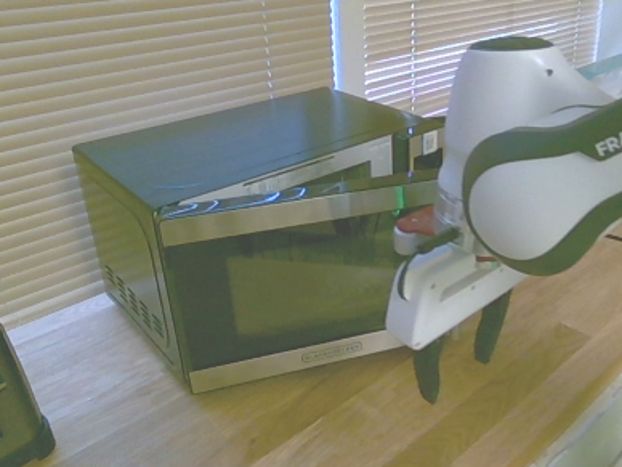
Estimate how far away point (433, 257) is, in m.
0.537
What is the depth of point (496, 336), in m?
0.667
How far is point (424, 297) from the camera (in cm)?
52.3
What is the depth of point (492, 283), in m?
0.601
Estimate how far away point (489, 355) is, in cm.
67.4
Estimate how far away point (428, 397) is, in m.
0.622
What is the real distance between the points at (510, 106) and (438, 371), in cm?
26.5
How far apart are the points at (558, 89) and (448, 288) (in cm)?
19.0
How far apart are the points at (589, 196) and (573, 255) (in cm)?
4.3
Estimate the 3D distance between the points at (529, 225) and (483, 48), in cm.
16.2
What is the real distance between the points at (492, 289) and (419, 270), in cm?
11.2
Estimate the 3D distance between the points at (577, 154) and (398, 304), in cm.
22.5
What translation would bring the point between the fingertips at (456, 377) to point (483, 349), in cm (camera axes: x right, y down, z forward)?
3.1, -2.5, 1.8
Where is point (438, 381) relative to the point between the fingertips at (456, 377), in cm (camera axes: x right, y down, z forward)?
-2.2, -1.1, -4.9
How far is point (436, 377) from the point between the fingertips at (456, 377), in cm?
6.1
